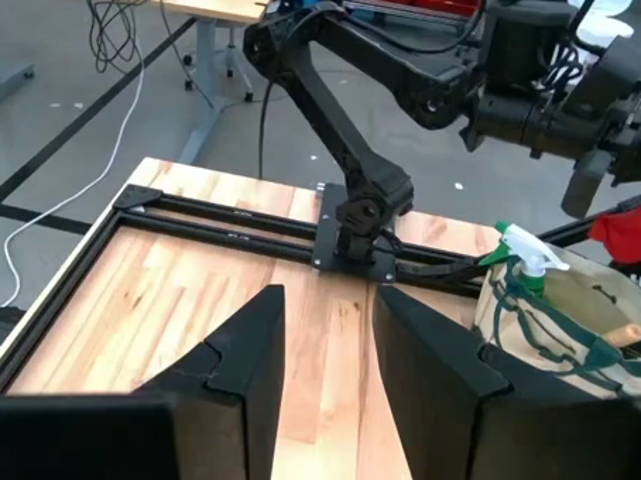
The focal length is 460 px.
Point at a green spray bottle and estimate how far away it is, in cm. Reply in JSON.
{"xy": [520, 244], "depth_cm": 54.4}
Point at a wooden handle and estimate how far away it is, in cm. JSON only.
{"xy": [623, 336], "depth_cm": 44.9}
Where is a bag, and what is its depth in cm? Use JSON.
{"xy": [548, 329], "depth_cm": 50.8}
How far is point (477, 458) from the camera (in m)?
0.059
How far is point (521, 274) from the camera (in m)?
0.542
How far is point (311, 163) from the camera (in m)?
2.451
